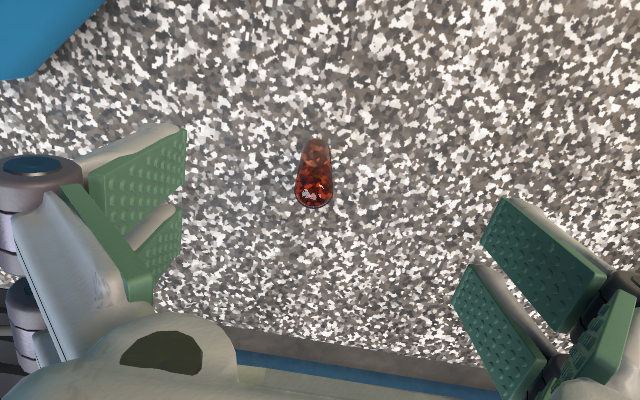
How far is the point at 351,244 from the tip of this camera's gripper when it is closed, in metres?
0.190

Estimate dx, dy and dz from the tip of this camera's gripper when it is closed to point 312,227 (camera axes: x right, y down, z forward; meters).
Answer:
(-0.012, 0.015, 0.178)

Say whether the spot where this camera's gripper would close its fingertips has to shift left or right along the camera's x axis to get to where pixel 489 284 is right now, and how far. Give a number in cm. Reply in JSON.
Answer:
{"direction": "right", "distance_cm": 5.7}

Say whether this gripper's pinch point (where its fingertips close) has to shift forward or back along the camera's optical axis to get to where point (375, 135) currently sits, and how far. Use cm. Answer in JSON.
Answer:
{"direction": "forward", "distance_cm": 14.2}

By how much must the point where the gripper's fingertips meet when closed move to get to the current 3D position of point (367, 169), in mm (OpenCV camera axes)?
(34, -35, 154)

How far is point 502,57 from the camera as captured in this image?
9.69 inches

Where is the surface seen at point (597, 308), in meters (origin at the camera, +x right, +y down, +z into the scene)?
(0.069, 0.027, 0.084)

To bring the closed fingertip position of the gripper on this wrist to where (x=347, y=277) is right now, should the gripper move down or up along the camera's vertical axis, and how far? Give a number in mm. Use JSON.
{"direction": "down", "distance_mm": 66}

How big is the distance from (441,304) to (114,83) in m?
0.351

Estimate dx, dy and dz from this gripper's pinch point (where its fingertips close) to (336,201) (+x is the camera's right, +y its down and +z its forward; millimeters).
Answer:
(9, -8, 167)

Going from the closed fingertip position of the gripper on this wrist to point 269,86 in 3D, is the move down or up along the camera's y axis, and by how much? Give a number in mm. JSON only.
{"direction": "up", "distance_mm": 95}

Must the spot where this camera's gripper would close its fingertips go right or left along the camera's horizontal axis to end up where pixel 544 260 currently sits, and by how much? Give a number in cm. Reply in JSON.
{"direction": "right", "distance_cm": 5.9}

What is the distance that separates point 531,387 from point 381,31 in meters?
0.225

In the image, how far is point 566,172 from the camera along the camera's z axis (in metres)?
0.283

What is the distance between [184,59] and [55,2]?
76mm

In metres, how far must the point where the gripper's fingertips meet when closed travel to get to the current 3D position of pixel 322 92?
0.158

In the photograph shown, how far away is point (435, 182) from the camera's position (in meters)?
0.288

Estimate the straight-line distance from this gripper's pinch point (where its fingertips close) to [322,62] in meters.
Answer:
0.163

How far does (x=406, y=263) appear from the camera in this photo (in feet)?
1.058

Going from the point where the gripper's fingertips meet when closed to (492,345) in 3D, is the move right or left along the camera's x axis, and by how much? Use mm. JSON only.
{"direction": "right", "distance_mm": 52}
